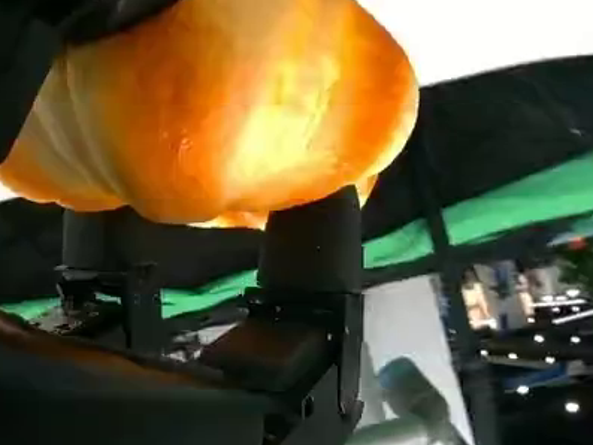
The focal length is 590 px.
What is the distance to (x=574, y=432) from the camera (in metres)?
5.14

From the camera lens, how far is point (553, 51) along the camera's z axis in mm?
468

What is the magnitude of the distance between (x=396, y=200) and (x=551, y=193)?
0.702 ft

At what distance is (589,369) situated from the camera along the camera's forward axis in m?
5.05

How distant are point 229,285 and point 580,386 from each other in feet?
17.21

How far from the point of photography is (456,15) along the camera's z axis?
355mm

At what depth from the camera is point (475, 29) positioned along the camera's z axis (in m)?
0.38

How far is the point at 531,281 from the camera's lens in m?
5.16

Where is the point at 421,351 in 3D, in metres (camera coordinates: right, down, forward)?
(0.492, 0.512, 2.312)

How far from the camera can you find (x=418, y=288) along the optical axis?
7.843 ft

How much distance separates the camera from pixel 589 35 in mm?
450

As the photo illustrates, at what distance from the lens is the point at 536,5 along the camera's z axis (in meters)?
0.37

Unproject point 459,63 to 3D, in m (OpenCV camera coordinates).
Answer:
(0.118, -0.116, 0.439)

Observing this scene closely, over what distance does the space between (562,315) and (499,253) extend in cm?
432.6

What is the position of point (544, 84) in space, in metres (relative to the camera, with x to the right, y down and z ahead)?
(0.321, -0.179, 0.784)
